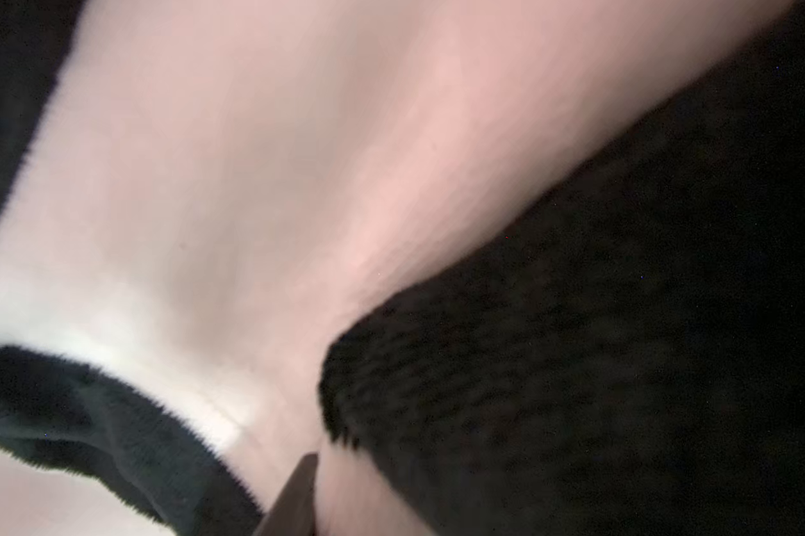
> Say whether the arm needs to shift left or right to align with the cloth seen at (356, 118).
left
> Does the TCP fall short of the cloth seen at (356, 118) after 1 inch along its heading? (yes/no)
no
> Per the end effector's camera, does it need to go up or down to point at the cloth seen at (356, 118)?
up
